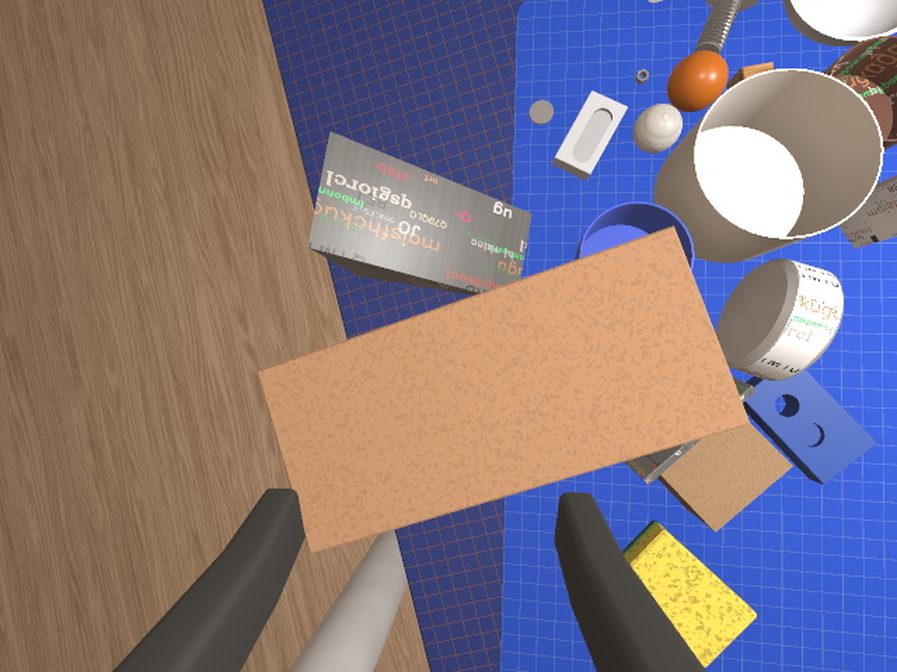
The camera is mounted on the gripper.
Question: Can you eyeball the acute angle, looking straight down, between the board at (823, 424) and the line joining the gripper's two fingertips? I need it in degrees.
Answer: 49

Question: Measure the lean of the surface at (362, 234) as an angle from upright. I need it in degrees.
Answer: 54

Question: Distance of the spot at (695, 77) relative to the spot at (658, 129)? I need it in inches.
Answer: 2

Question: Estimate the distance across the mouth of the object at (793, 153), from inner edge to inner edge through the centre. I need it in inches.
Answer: 4

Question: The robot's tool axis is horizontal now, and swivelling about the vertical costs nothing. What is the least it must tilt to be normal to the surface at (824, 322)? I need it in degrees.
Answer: 86

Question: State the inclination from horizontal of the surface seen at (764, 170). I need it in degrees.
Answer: 0

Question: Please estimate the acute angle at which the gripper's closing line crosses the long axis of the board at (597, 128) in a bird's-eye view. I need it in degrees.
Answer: 61

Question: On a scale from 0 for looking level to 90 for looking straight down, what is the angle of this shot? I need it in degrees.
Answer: 83

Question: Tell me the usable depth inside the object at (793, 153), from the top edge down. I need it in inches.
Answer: 3

